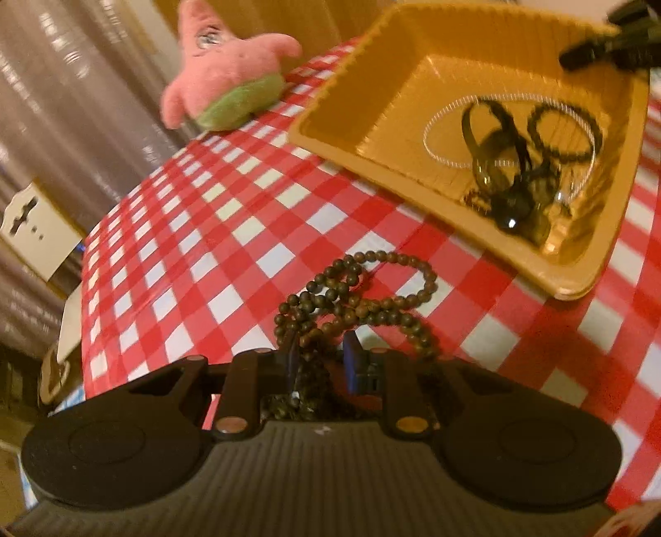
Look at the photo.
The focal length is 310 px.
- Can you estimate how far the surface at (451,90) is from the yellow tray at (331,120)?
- 12.5 cm
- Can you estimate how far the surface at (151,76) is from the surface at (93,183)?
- 53.7 cm
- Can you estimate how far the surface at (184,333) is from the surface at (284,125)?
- 29.8 cm
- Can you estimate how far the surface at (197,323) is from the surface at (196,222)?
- 13.6 cm
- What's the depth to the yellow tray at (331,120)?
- 27.8 cm
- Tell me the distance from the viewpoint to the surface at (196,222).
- 32.6 cm
